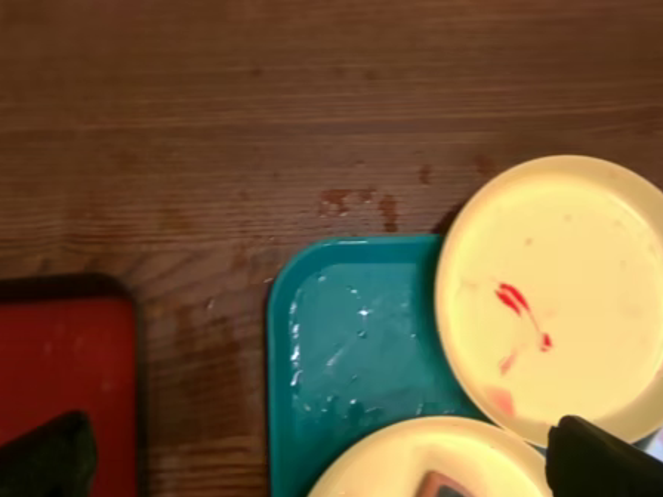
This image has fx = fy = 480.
fingertip plane to the tray at <358, 370> = 177 mm
the tray at <358, 370> offset left or right of the jaws = 23 mm right
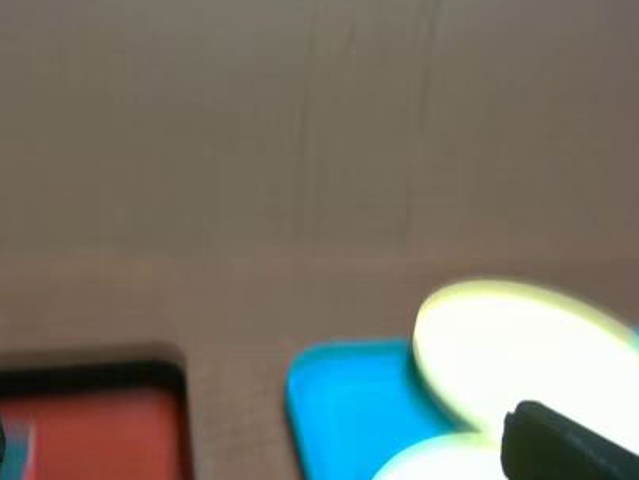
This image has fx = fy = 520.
fingertip plane to the tray at <365, 412> = 209 mm
the tray at <365, 412> offset left or right of the jaws = 80 mm right
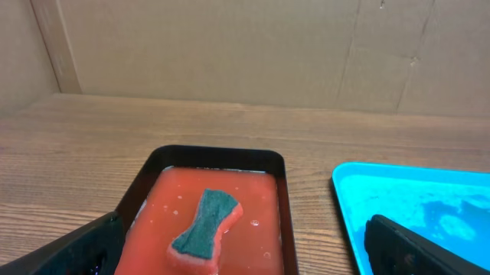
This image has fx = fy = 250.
fingertip plane to the tray at <434, 199> = 198 mm
the sponge offset left or right of the jaws = 48 mm left
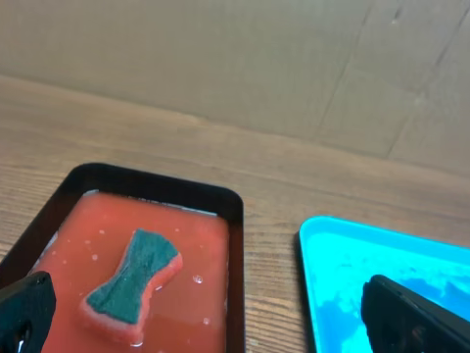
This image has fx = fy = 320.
fingertip plane to the sponge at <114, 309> = 94 mm
the sponge offset left or right of the jaws = 69 mm left
